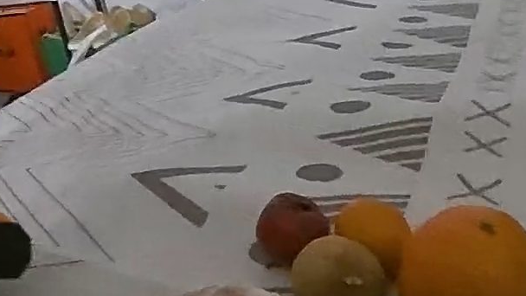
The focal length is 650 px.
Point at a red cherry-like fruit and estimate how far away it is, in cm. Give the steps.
Pixel: (291, 221)
Opposite edges: (262, 248), (315, 203)
Apparent size = √((315 - 262)² + (248 - 203)²) = 70 px
Actual size ≈ 2.3 cm
Depth = focal length × actual size / apparent size = 650 × 2.3 / 70 = 21.4 cm
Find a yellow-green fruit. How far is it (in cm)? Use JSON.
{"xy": [339, 279], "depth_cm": 18.4}
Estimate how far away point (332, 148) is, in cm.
27.4
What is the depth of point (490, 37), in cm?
35.9
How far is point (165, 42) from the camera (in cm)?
43.4
